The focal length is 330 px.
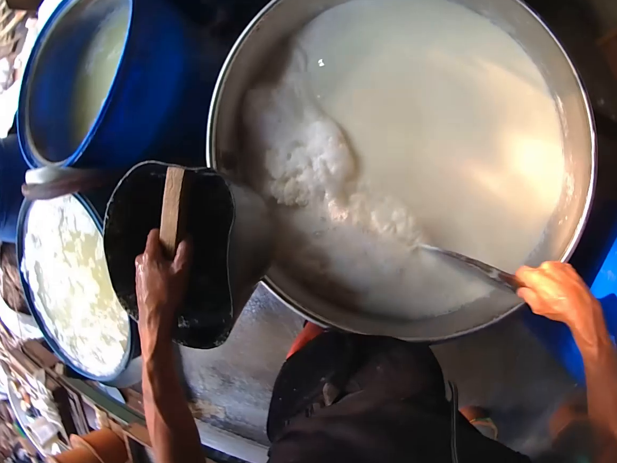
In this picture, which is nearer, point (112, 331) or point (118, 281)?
point (118, 281)

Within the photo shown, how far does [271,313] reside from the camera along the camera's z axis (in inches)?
60.65

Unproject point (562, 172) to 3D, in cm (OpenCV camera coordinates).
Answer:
(58.7, -13.0, 57.4)

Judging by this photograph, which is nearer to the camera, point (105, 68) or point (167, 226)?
point (167, 226)

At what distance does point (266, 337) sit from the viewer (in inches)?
61.51

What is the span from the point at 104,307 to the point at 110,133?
1.349 ft

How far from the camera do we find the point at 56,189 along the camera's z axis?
1.893 ft

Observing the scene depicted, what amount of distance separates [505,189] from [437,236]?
19.9 centimetres

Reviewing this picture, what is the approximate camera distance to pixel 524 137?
1.980ft

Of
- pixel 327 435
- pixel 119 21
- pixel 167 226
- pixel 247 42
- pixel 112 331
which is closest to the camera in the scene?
pixel 327 435

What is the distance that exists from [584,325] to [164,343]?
1.883 feet

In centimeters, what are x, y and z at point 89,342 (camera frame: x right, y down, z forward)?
(-59.0, 30.3, 69.2)

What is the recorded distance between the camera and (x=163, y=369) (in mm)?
388

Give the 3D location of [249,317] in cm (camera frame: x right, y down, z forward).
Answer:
(-29.5, 42.6, 156.1)

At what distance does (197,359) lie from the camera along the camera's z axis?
5.425 ft

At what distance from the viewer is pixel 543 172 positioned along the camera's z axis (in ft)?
1.948

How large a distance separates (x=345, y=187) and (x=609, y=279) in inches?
26.10

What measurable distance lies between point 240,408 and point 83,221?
1.469 metres

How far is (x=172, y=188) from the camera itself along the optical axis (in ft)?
1.413

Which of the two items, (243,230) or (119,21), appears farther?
(119,21)

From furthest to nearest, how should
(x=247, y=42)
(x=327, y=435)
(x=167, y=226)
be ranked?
(x=247, y=42)
(x=167, y=226)
(x=327, y=435)

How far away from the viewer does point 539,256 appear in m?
0.614

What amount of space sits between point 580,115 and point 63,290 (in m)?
1.322
